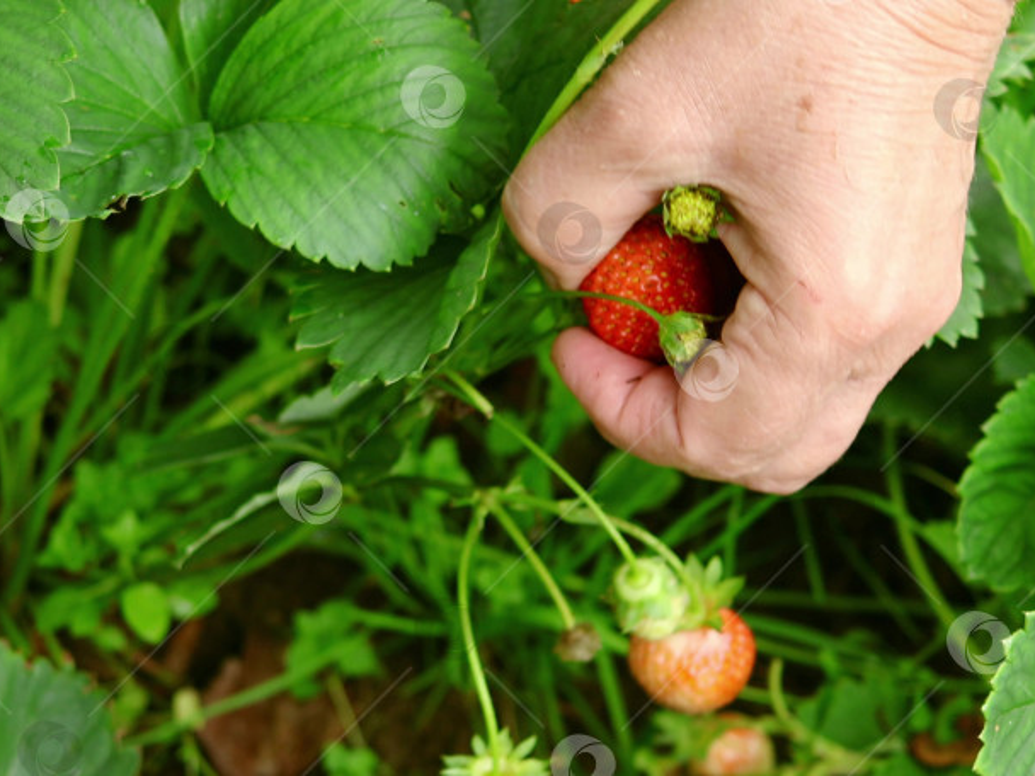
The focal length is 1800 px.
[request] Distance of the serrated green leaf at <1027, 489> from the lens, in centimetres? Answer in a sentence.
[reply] It's 38.0 centimeters away.
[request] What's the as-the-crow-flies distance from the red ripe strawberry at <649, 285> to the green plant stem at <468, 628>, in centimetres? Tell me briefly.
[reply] Straight line: 7.6 centimeters.
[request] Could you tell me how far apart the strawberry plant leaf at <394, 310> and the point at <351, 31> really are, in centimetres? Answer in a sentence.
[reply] I'd say 5.0 centimeters.
